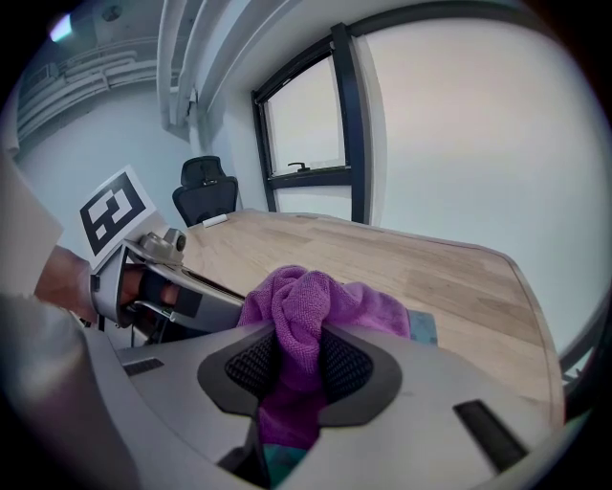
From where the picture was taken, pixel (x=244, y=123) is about 92 centimeters away.
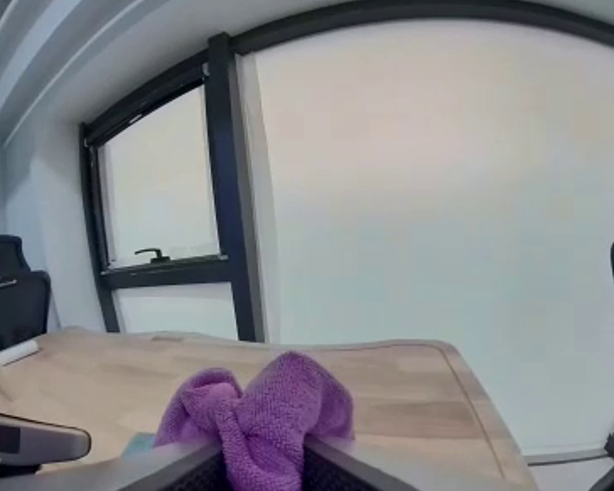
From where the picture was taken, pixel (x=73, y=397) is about 28 centimeters away.
